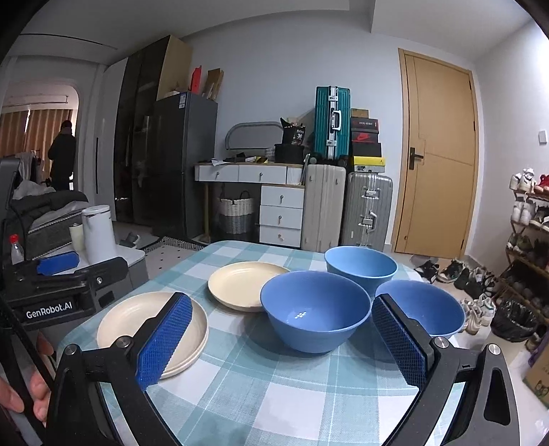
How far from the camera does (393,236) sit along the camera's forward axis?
194.9cm

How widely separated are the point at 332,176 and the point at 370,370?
1425 mm

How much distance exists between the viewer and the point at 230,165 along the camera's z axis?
5.656 ft

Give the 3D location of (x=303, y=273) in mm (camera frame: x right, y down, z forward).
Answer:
(52, 90, 383)

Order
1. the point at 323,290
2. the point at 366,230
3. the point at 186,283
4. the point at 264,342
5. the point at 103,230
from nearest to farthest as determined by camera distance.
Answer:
the point at 264,342
the point at 323,290
the point at 186,283
the point at 103,230
the point at 366,230

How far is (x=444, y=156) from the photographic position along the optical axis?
162.1cm

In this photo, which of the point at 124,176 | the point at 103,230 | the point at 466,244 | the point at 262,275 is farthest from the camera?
the point at 124,176

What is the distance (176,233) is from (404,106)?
2.545m

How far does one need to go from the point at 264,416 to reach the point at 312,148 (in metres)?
1.722

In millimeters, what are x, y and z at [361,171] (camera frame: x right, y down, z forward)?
(662, -403, 1553)

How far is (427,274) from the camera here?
1.348 m

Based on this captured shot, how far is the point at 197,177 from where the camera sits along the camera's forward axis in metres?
1.837

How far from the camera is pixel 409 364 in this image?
62 millimetres

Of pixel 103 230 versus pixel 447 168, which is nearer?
pixel 103 230

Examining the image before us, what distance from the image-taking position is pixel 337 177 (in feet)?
4.989

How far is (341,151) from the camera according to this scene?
153.8 centimetres

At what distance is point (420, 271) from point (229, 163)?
5.808 feet

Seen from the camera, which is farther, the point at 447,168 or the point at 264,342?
the point at 447,168

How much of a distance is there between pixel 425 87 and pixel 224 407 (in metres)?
2.603

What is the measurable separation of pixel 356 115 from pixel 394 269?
1.607m

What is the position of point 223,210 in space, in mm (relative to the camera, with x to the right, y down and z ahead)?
(-431, -110, 1817)

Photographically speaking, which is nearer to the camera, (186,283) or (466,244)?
(186,283)

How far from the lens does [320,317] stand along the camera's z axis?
13.95 inches
